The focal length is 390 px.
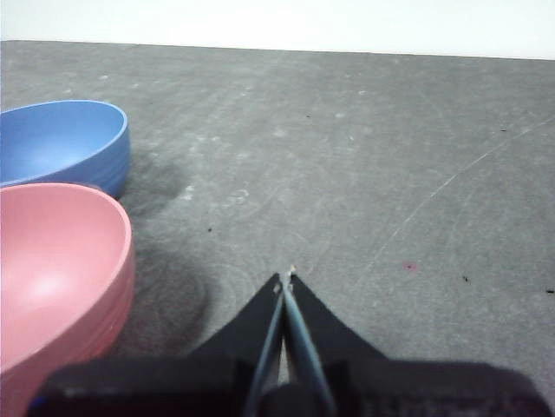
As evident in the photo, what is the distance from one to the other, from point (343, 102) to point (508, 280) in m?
0.340

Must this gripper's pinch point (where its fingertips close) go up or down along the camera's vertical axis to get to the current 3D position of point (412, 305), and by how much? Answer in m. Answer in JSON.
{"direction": "down", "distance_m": 0.039}

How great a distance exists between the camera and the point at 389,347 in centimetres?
23.4

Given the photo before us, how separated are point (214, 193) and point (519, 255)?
26.0cm

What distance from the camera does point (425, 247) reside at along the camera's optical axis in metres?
0.302

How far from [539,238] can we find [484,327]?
0.108 metres

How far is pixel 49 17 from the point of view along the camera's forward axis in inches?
34.39

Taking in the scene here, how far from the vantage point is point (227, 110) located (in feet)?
1.754

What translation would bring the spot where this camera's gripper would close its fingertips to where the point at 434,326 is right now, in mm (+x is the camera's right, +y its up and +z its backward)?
(94, -48, -112)

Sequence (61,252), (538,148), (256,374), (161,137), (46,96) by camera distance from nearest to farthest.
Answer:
(256,374), (61,252), (538,148), (161,137), (46,96)

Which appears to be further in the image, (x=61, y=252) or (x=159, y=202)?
(x=159, y=202)

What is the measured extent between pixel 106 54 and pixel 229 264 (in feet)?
2.245

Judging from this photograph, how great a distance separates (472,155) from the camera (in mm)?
410

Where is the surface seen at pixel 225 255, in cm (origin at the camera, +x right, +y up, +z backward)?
(-4.6, -3.8, -30.5)

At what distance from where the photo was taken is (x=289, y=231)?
1.066 ft

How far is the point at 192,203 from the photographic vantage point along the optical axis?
1.188ft

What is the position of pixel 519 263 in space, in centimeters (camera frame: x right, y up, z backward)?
(16.9, -4.1, -28.4)

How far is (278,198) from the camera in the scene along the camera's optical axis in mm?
363

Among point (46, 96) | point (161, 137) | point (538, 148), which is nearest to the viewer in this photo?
point (538, 148)

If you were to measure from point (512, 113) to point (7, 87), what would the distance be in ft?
2.515

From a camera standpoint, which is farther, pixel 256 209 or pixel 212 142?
pixel 212 142

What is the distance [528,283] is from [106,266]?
0.282 metres

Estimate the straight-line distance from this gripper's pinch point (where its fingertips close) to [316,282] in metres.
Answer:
0.149

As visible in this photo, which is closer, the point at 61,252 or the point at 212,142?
the point at 61,252

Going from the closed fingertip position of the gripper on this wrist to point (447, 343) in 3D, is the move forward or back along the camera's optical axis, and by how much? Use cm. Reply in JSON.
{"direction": "forward", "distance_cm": 10.2}

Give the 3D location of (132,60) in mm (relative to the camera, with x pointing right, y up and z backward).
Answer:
(-289, 279, -748)

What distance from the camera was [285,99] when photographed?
0.559 metres
